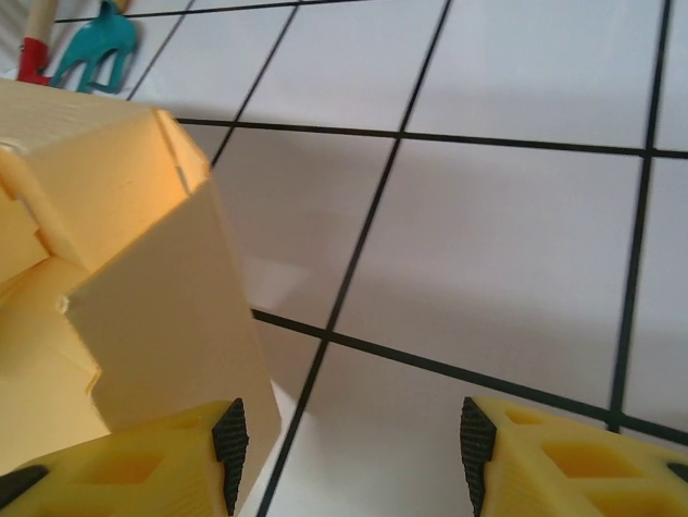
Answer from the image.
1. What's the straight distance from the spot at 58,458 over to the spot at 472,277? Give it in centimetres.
13.7 cm
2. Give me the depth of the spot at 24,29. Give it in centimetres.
35.0 cm
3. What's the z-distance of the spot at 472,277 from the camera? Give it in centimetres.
16.3 cm
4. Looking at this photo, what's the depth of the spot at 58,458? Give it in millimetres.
66 mm
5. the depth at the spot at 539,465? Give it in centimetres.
6.2 cm
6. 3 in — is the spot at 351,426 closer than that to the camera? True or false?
false
